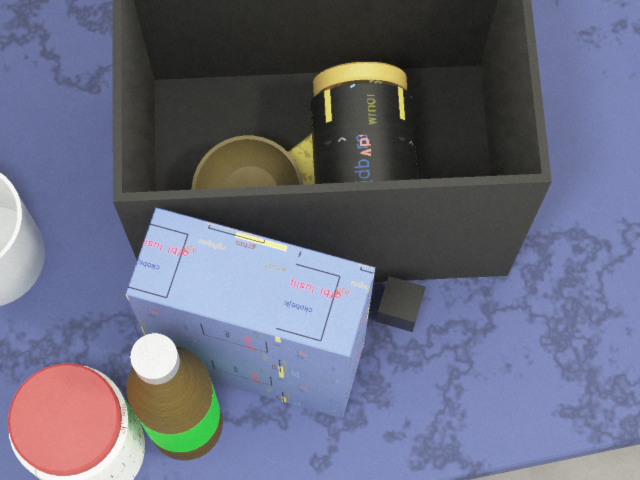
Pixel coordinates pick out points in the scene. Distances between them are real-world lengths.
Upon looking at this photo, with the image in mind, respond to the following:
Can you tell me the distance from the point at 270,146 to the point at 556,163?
0.826ft

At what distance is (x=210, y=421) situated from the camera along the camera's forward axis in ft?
3.30

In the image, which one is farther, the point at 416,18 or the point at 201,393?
the point at 416,18

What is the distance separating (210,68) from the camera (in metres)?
1.17

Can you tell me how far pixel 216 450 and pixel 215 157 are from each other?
239 millimetres

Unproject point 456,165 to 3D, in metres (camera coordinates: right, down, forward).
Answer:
(0.117, -0.064, 1.159)

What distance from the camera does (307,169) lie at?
1.12 metres

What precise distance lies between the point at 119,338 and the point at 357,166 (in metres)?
0.25

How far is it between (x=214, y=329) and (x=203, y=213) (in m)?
0.08

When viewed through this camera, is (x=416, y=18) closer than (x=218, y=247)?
No

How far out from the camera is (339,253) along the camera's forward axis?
105.0cm

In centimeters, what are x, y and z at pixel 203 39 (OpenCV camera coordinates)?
(-9.6, -16.6, 111.5)

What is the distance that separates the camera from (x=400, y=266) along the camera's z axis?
1090 mm

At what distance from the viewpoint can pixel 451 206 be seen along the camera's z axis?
0.96 m

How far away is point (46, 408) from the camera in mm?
961

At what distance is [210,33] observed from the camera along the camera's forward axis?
1106 millimetres

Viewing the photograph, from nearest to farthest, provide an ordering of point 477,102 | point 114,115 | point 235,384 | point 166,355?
point 166,355 → point 114,115 → point 235,384 → point 477,102
